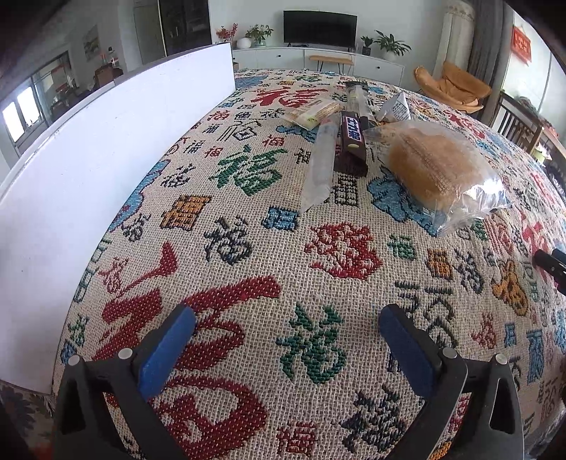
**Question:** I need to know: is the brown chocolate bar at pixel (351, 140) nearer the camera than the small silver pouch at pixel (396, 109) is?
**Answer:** yep

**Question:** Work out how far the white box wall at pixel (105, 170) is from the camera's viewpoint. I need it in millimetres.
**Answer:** around 127mm

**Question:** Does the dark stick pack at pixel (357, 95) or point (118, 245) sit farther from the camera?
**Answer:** the dark stick pack at pixel (357, 95)

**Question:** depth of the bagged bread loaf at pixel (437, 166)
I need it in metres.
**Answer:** around 0.12m

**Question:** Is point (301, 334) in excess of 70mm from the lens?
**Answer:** yep

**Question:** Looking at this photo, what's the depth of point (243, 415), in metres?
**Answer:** around 0.08m

